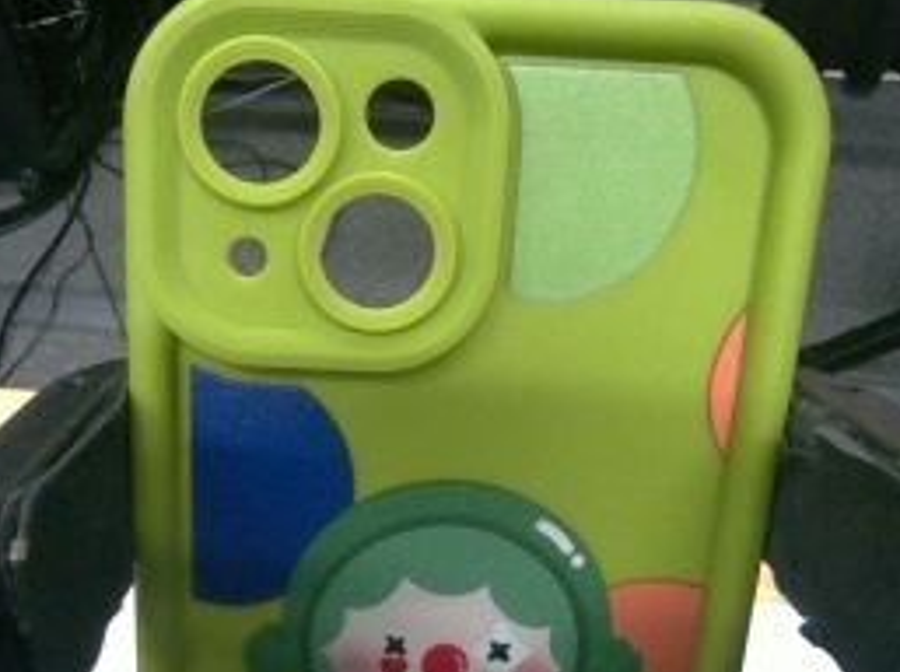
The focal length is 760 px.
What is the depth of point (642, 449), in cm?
8.2
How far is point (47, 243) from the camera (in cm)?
149.7
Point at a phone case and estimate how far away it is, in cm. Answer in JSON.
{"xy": [467, 379], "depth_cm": 8.1}
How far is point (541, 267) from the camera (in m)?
0.078
